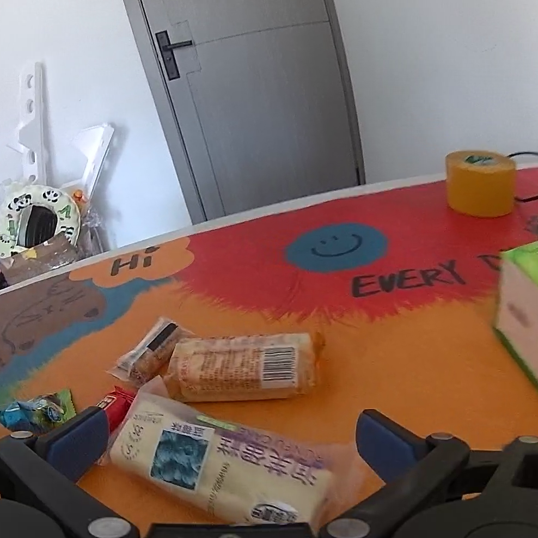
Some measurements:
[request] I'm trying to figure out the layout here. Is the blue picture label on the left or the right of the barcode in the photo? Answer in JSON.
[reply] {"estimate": "left"}
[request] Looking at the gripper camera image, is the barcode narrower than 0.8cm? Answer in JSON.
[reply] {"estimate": false}
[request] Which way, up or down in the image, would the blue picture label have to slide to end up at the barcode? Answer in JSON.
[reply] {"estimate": "up"}
